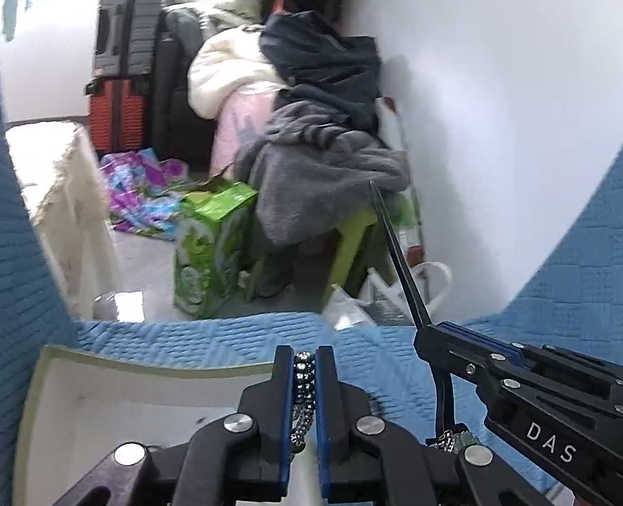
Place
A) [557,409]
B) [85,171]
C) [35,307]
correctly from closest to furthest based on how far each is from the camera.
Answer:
1. [557,409]
2. [35,307]
3. [85,171]

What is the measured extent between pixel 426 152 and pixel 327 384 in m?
0.924

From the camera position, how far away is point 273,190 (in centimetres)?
77.9

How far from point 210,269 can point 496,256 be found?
0.666 meters

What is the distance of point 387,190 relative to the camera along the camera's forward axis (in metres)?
0.709

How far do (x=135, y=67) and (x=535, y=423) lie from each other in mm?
1504

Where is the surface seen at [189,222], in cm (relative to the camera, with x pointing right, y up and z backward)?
(-27.2, 7.0, -75.4)

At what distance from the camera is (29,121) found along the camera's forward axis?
1.494 meters

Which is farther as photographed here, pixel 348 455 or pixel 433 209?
pixel 433 209

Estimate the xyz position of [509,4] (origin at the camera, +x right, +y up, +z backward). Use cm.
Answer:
(47.6, 59.6, -57.7)

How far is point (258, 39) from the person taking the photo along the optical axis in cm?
92.7

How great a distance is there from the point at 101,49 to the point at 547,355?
1.512 m

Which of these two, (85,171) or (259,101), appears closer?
(85,171)

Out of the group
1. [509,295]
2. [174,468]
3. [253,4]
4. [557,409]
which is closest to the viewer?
[174,468]

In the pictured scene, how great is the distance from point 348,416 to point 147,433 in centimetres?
32.5

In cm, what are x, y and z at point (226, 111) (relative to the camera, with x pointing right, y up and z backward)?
(-26.3, 44.7, -101.8)

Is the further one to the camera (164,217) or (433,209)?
(164,217)

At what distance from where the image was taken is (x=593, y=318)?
0.432 m

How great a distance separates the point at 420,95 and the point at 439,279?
1.722 feet

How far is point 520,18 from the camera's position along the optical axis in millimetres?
563

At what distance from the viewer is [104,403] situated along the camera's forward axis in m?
0.314

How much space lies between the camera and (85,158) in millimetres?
561

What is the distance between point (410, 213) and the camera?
0.925 metres
